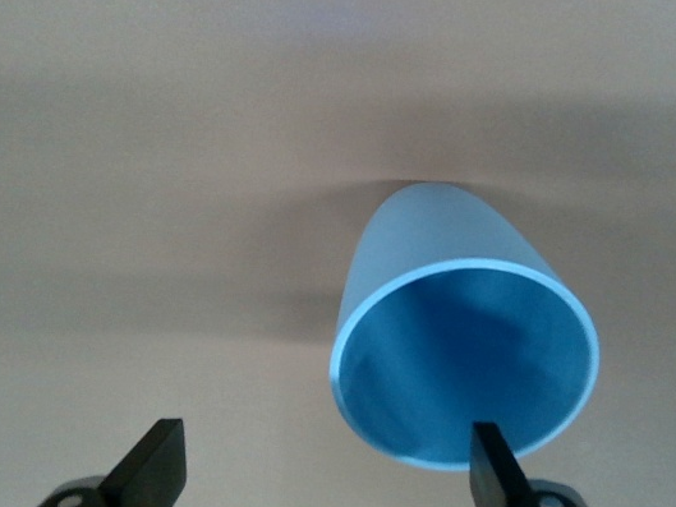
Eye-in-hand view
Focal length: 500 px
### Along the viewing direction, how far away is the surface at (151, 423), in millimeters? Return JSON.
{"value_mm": 293}

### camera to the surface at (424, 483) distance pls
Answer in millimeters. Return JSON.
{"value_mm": 305}

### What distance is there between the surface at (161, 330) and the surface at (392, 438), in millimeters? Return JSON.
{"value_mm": 152}

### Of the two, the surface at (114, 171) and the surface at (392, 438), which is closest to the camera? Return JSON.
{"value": "surface at (392, 438)"}

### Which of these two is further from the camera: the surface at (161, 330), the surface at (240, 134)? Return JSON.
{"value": "surface at (161, 330)"}

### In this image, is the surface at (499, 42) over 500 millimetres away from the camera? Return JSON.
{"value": false}

